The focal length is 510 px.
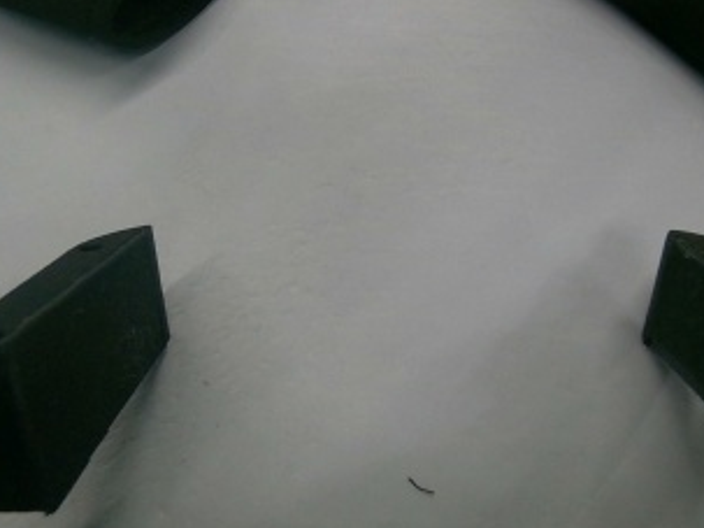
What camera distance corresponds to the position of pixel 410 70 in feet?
0.410

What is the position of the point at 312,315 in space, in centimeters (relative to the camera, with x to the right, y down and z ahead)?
(-0.8, 1.0, 9.9)

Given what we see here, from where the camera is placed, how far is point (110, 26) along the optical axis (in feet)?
0.392

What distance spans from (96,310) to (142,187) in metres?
0.048

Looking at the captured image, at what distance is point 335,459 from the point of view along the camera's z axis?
0.290 ft

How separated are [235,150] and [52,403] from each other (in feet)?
0.226

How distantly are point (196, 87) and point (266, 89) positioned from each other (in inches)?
0.67

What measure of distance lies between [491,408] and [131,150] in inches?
3.75

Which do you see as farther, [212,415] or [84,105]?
[84,105]

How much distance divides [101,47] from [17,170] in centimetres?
3.9

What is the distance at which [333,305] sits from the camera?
100 mm

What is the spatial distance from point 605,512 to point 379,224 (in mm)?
67

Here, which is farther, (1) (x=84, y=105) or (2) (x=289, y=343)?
(1) (x=84, y=105)

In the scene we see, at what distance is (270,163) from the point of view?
11.4 centimetres

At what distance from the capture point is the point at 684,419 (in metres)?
0.090

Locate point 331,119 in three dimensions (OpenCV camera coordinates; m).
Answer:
(-0.005, -0.034, 0.119)

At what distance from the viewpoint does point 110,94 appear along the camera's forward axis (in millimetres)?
123

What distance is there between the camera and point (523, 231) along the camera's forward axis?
4.18 inches

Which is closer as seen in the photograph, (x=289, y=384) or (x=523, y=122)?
(x=289, y=384)

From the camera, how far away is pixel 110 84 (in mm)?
124

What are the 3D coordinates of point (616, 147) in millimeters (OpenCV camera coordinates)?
(62, -27, 115)
